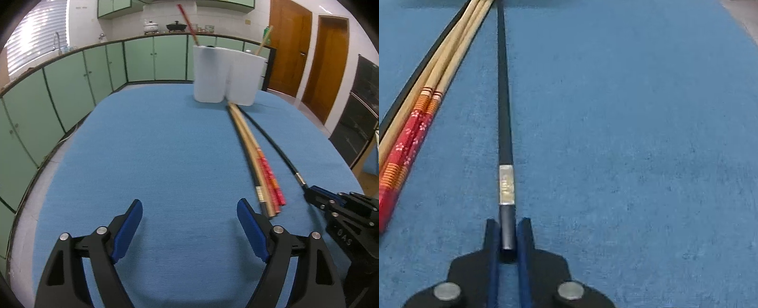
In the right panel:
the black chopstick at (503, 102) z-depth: 174 millimetres
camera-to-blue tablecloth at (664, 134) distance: 176 millimetres
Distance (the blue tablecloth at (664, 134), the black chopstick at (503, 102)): 92 millimetres
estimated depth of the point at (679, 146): 172 millimetres
